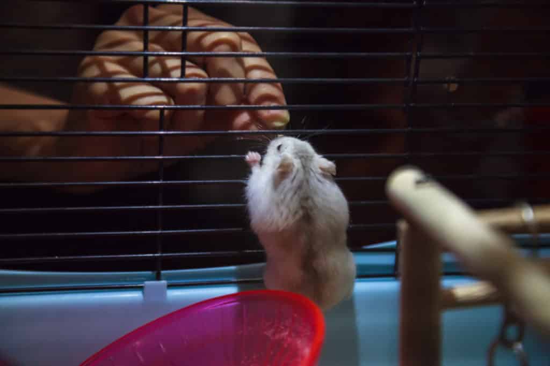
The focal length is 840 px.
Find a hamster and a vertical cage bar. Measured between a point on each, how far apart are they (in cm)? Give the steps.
Hamster: pixel (301, 222), depth ≈ 39.8 cm
Vertical cage bar: pixel (160, 191), depth ≈ 43.2 cm
Gap across the image ≈ 7.2 cm
Depth gap = 43.2 − 39.8 = 3.4 cm
Straight-line distance = √(gap across the image² + depth gap²) = √(7.2² + 3.4²) = 8.0 cm
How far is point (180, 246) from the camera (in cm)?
52.9
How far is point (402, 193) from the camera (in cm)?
26.6
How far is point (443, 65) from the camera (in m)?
0.512
